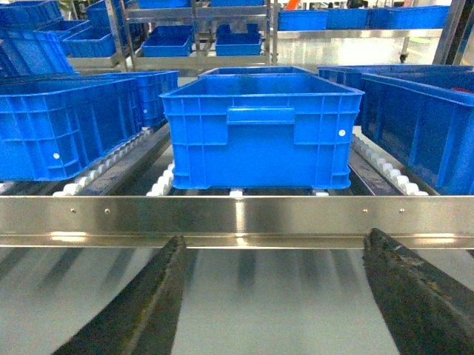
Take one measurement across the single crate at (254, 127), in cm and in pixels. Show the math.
Actual size ≈ 29.1 cm
Edge pixels: (170, 127), (352, 127)
Apparent size = 352 - 170 = 182 px
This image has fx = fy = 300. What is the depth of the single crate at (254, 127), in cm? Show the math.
Distance from the camera = focal length · actual size / apparent size = 300 · 29.1 / 182 = 48.0 cm
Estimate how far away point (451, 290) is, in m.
0.070
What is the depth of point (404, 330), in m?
0.071
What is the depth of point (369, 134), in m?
0.810
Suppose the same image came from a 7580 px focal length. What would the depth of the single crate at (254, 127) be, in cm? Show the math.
Distance from the camera = focal length · actual size / apparent size = 7580 · 29.1 / 182 = 1212.0 cm
